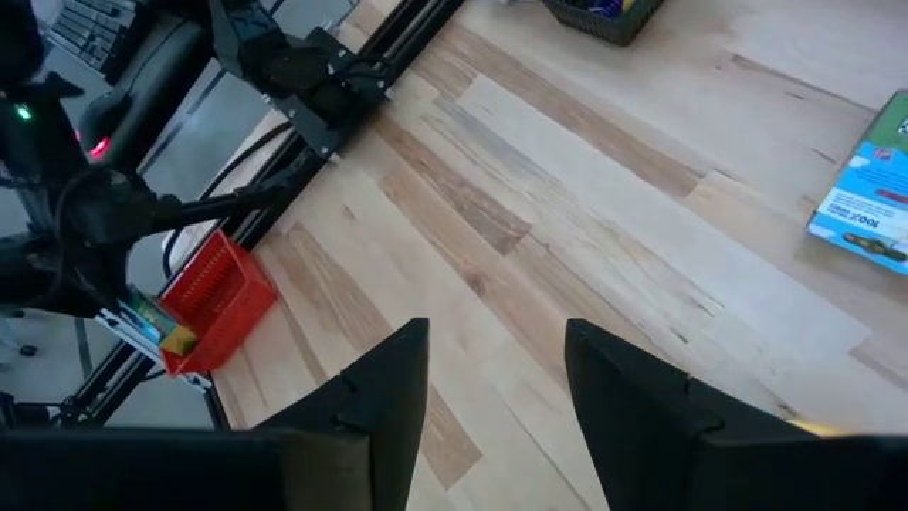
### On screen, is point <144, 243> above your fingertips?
yes

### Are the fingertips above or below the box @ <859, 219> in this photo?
below

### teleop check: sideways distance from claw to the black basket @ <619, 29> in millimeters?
140 mm right

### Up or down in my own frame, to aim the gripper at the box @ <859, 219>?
down

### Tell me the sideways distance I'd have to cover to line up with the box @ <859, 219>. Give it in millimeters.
249 mm right

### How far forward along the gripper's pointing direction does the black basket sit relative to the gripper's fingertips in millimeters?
373 mm

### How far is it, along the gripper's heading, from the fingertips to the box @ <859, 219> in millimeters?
190 mm

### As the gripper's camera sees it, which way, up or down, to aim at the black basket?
up

